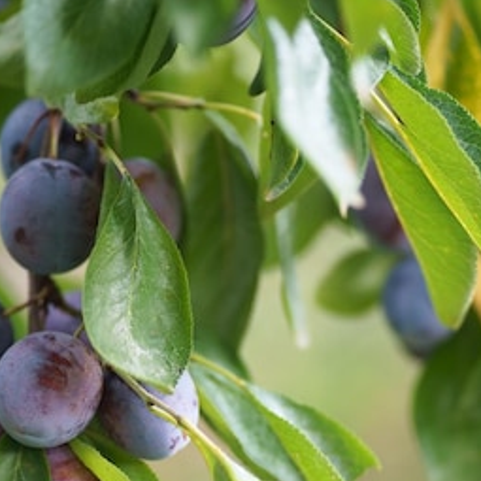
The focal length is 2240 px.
the dark blue plum seen at (46, 389) span across (mm): 32
